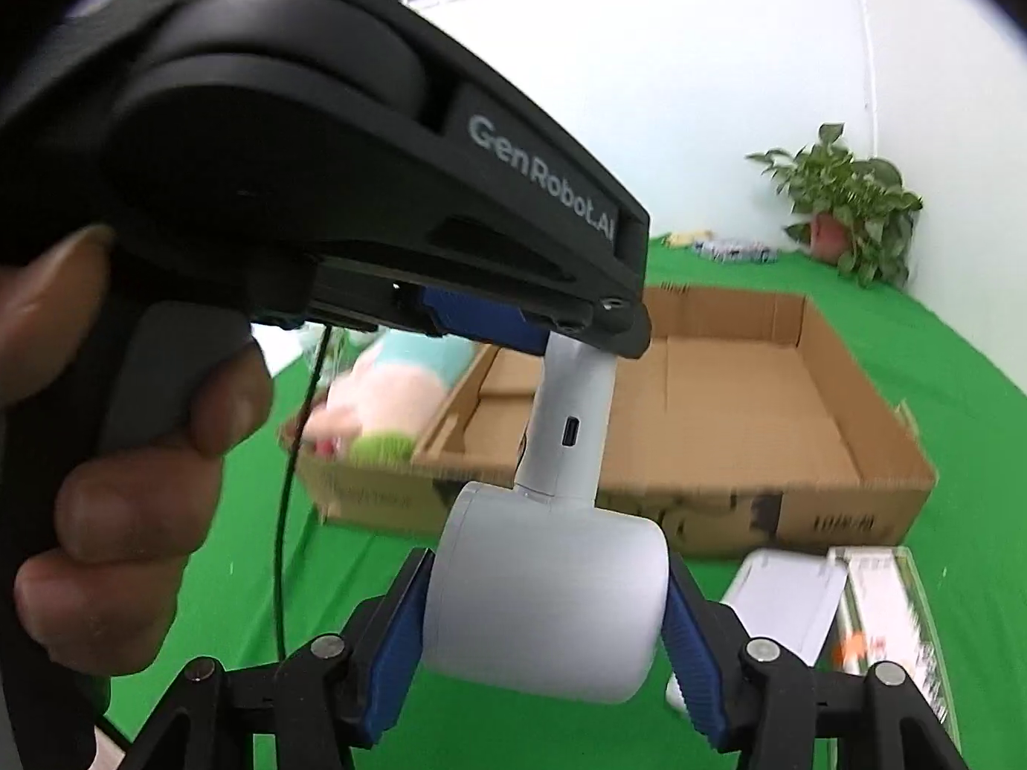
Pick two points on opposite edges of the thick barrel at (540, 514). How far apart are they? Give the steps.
Actual span ~ 5.4 cm
Edges: (458, 496), (665, 542)
Apparent span = sqrt((665 - 458)**2 + (542 - 496)**2) = 212 px
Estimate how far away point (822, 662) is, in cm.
18.4
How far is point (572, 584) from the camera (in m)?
0.102
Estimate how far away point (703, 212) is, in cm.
102.3
